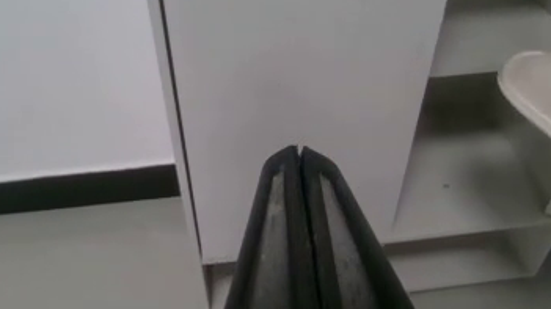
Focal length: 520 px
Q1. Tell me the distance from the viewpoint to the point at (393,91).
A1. Around 18.0 in.

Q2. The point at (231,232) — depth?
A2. Around 20.9 in.

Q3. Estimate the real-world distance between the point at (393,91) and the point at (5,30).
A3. Around 17.9 in.

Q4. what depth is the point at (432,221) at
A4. Around 24.6 in.

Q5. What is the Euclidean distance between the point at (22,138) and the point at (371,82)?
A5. Around 19.3 in.

